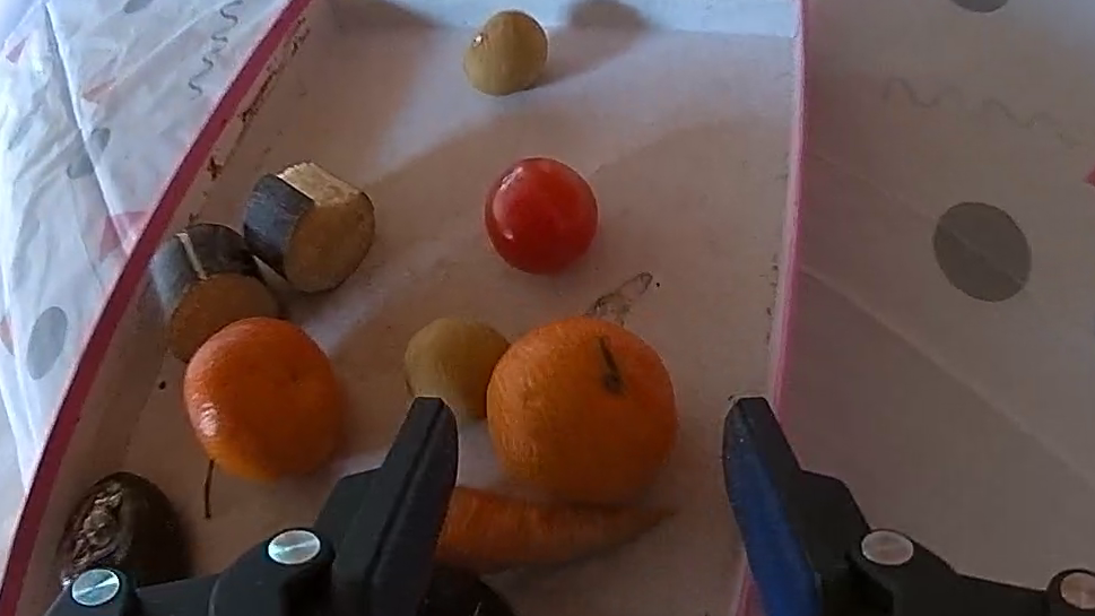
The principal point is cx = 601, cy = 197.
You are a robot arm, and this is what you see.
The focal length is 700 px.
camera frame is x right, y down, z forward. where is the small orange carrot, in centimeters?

[-0.9, 6.4, 14.0]

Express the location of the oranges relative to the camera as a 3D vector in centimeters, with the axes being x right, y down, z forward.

[-0.1, 3.6, 13.4]

